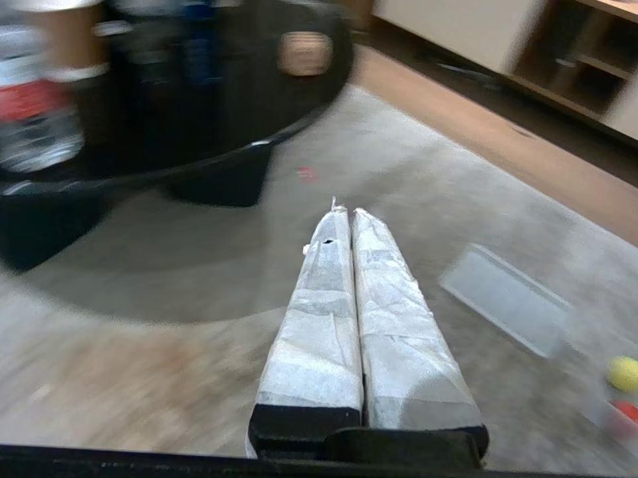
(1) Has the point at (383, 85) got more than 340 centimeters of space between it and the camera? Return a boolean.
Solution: False
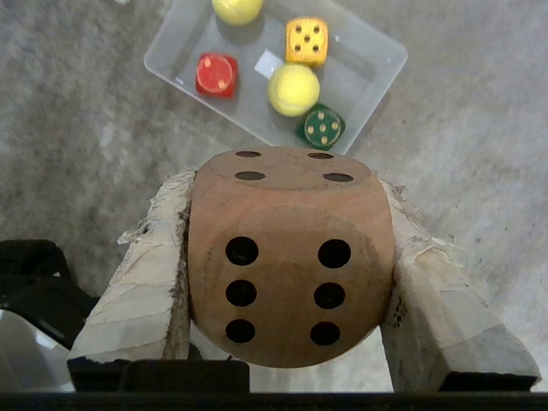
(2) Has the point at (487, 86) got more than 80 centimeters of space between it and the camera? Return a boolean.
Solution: False
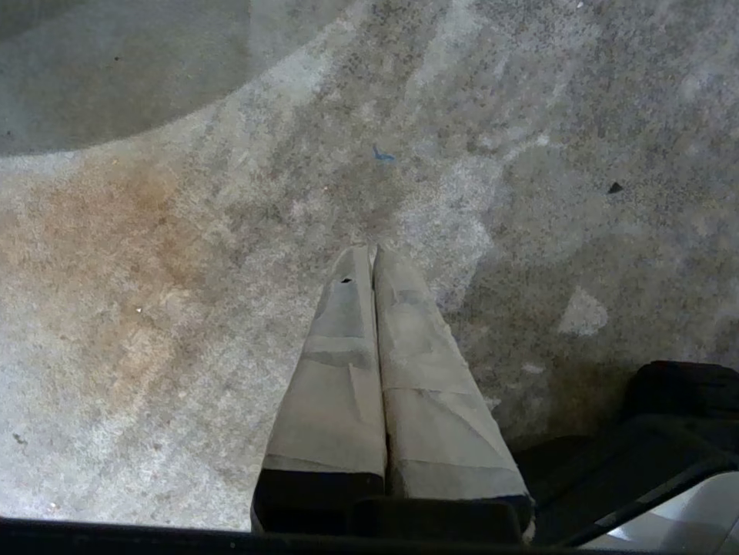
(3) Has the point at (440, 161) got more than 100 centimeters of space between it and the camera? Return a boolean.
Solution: False
